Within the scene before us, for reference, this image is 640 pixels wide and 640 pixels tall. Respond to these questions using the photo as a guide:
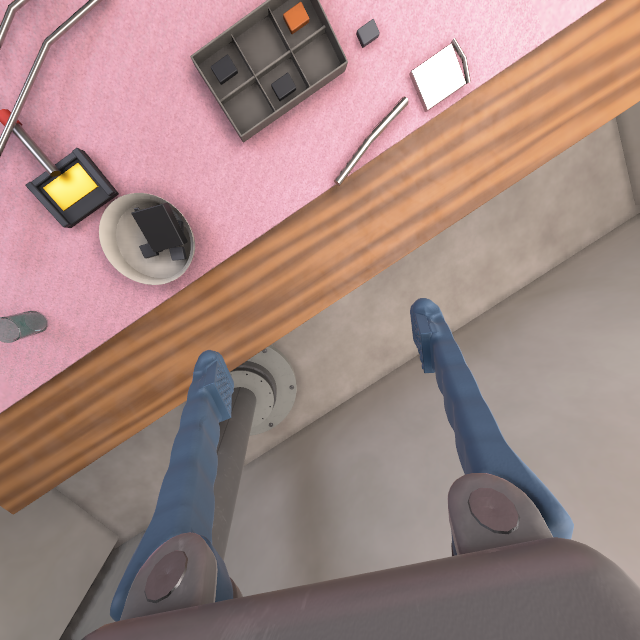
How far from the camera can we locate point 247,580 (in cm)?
91.7

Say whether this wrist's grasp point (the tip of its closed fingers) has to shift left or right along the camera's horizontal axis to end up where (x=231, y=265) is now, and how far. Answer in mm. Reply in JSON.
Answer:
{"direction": "left", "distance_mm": 179}

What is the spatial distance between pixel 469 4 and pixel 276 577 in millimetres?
1529

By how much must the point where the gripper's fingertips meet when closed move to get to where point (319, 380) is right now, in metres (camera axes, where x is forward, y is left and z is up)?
(1.241, 0.001, -0.313)

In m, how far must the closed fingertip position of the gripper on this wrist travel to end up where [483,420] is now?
0.11

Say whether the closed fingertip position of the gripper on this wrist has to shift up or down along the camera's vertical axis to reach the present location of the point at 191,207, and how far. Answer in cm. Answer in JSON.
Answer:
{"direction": "up", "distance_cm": 22.7}

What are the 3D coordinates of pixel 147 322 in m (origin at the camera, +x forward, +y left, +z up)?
(0.538, 0.357, -0.005)

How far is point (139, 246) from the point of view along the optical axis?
477mm

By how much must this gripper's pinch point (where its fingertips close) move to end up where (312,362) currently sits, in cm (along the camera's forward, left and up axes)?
(120.9, 3.9, -20.9)

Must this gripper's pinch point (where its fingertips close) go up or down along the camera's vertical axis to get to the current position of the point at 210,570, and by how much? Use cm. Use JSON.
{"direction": "down", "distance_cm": 4.3}

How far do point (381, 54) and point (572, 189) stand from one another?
146.0cm

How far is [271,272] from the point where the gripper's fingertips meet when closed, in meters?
0.40

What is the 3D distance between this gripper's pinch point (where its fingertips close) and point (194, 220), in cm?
44.4

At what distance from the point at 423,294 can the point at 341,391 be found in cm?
68.5

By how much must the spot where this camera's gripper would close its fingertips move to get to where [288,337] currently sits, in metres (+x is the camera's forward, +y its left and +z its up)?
(1.158, 0.160, -0.073)

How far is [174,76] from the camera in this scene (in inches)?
17.09

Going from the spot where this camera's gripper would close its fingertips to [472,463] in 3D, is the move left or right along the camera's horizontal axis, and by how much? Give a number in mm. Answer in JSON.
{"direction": "right", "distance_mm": 43}

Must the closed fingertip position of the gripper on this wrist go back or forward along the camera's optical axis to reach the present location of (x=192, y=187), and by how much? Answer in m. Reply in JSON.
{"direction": "forward", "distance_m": 0.302}

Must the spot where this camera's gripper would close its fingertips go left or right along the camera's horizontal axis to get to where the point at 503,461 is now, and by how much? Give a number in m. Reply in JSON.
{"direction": "right", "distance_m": 0.050}

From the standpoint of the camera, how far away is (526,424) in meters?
0.83
